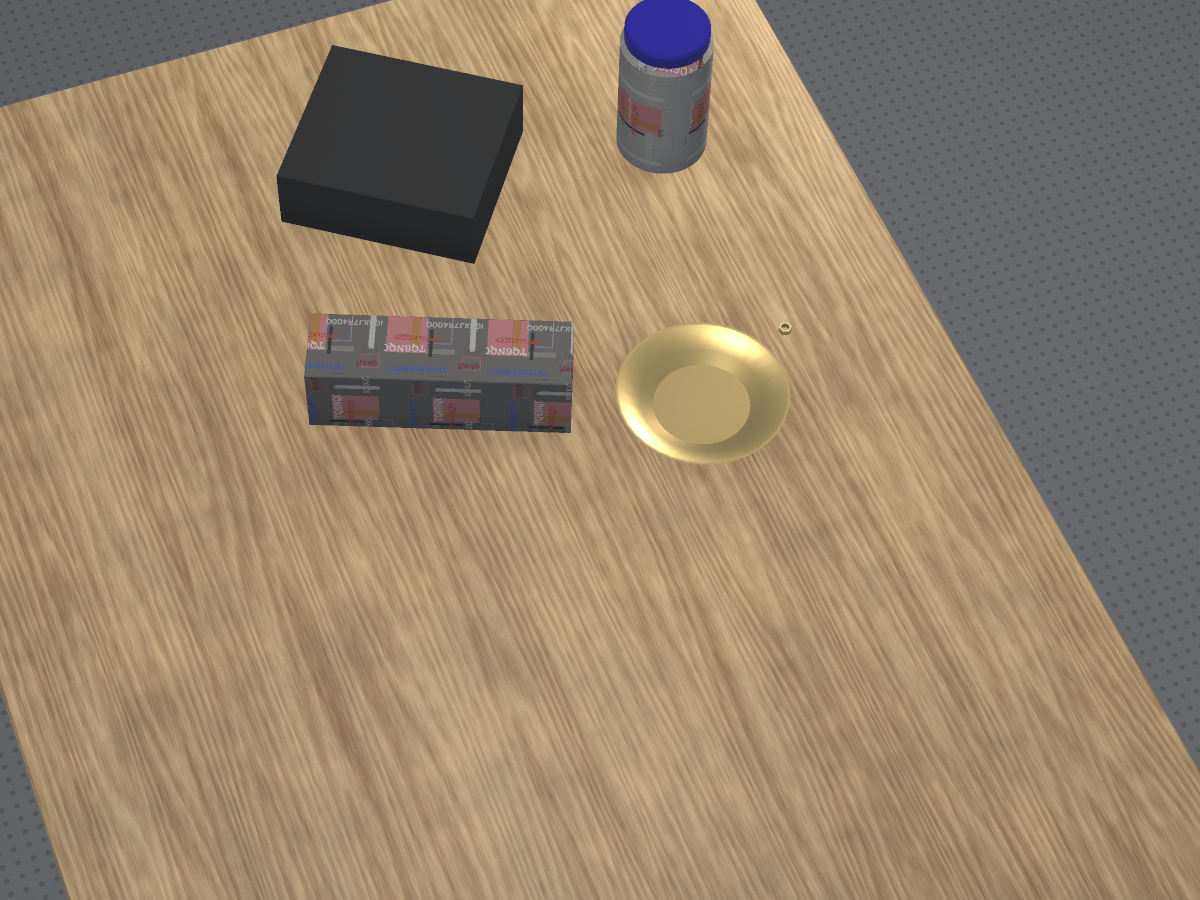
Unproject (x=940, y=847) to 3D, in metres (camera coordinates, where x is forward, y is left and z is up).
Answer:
(2.145, -0.253, -0.295)

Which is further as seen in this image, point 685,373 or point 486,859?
point 685,373

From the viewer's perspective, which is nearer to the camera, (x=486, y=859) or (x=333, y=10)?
(x=486, y=859)

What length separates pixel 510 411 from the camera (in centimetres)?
232.7

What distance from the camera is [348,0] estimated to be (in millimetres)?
3685

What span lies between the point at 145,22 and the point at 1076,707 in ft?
6.149

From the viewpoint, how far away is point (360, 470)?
232.6 centimetres

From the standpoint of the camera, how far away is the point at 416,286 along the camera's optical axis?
95.80 inches

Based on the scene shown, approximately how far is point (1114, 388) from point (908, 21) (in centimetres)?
61.0

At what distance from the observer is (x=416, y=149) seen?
7.999ft

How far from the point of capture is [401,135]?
2447mm

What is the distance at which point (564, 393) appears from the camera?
2.305 meters

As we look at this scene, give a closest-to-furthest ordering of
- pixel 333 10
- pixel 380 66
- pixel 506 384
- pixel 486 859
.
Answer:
pixel 486 859
pixel 506 384
pixel 380 66
pixel 333 10

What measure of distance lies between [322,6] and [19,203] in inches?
49.68

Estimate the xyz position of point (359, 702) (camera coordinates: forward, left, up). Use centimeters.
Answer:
(220.5, 18.4, -19.3)

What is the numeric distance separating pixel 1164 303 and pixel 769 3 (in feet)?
2.160

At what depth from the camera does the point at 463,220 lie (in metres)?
2.402

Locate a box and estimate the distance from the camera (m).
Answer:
(439, 373), 2.298 m
